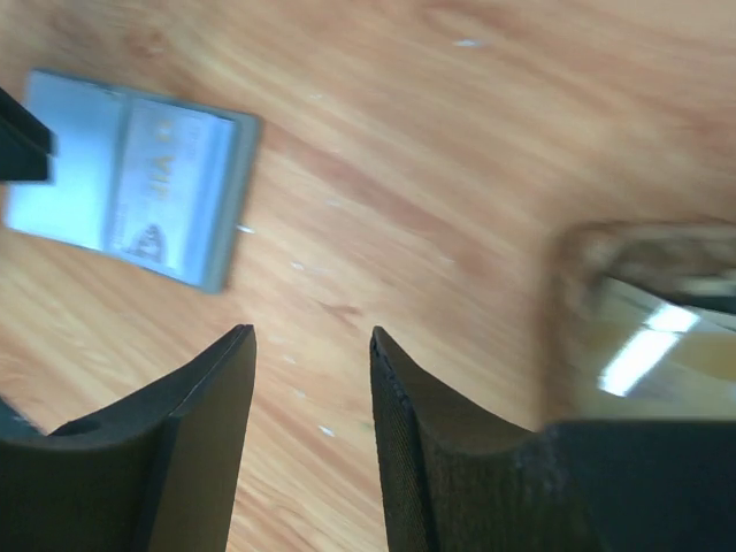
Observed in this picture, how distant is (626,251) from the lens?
237 millimetres

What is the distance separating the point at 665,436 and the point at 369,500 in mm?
276

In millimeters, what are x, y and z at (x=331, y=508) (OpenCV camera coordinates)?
(-22, 137, 290)

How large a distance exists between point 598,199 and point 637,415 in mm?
104

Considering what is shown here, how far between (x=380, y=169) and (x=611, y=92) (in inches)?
4.36

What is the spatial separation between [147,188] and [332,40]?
0.436 ft

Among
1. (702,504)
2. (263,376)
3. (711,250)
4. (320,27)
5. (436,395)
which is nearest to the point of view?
(702,504)

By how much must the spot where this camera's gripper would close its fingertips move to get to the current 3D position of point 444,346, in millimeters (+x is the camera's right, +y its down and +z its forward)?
(58, 18, 114)

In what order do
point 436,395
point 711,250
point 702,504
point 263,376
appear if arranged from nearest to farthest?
point 702,504 → point 436,395 → point 711,250 → point 263,376

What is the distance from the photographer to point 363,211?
26.3 cm

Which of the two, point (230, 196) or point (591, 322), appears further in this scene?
point (230, 196)

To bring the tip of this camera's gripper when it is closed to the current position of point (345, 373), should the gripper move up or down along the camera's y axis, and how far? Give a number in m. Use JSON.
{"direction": "down", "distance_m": 0.036}

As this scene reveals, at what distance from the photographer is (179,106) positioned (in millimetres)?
272

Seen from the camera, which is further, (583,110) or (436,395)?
(583,110)

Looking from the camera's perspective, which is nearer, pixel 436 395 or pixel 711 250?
pixel 436 395

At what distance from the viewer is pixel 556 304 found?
0.811ft

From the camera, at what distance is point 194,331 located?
297 millimetres

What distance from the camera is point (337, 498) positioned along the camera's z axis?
0.945ft

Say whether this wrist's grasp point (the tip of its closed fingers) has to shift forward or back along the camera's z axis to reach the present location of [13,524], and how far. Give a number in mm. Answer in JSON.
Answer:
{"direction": "back", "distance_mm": 109}

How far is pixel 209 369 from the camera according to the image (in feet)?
0.338

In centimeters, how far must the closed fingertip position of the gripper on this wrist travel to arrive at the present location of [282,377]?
14.8

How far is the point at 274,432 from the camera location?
0.960 feet

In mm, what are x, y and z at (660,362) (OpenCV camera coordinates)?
(135, 40, 240)

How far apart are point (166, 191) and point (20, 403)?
8.15 inches

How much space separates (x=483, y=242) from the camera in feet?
0.825

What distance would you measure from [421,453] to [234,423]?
6.4cm

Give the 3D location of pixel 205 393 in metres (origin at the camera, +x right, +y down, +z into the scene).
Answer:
(-0.030, 0.022, 0.089)
